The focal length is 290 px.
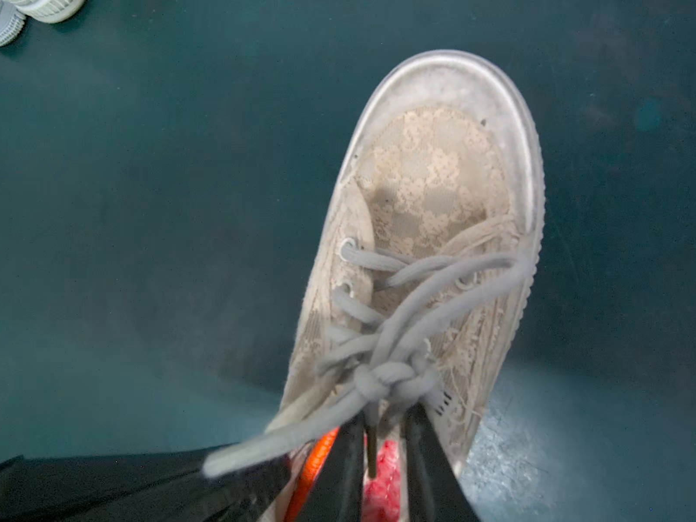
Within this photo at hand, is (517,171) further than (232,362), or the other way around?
(232,362)

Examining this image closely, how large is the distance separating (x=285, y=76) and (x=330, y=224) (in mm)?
124

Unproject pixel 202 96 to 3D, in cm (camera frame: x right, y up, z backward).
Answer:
(-10.6, 11.3, -22.5)

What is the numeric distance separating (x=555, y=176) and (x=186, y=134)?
0.247m

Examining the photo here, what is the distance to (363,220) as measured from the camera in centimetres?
12.9

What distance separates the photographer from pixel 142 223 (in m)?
0.240

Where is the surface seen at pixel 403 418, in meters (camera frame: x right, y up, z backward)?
(0.018, -0.046, -0.092)

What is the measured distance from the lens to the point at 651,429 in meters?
0.125

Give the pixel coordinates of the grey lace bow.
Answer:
[378, 379]

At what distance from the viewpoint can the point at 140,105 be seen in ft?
0.809

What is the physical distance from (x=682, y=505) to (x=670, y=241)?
112mm

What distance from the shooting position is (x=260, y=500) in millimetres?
113

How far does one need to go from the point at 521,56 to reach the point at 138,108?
277 millimetres

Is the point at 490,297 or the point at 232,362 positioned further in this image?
the point at 232,362

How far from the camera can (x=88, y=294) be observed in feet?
0.846

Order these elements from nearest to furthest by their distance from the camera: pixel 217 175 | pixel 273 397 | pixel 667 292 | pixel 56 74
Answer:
pixel 667 292 < pixel 273 397 < pixel 217 175 < pixel 56 74

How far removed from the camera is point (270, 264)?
19.9 centimetres

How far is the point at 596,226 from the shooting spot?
0.441ft
